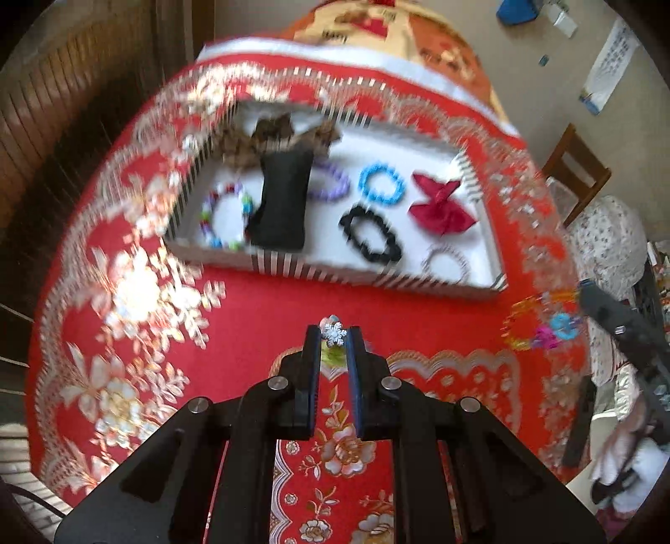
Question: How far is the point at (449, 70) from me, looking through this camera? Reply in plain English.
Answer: In camera coordinates, the point at (449, 70) has a depth of 15.0 inches.

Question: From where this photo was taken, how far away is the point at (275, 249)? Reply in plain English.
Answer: From the viewpoint of this photo, the point at (275, 249) is 8.7 inches away.

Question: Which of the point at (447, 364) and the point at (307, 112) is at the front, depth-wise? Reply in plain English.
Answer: For the point at (447, 364) versus the point at (307, 112), closer to the camera is the point at (447, 364).

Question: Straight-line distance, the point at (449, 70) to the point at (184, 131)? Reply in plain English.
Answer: The straight-line distance between the point at (449, 70) and the point at (184, 131) is 20.8 inches.

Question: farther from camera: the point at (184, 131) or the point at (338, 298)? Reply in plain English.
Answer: Of the point at (184, 131) and the point at (338, 298), the one with the larger depth is the point at (184, 131).

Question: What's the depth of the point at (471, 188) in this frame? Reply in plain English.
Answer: The point at (471, 188) is at a depth of 11.7 inches.

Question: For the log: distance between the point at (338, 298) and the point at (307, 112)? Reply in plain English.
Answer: The actual distance between the point at (338, 298) and the point at (307, 112) is close to 9.6 inches.

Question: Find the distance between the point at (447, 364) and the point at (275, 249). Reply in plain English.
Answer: Between the point at (447, 364) and the point at (275, 249), the distance is 7.7 inches.

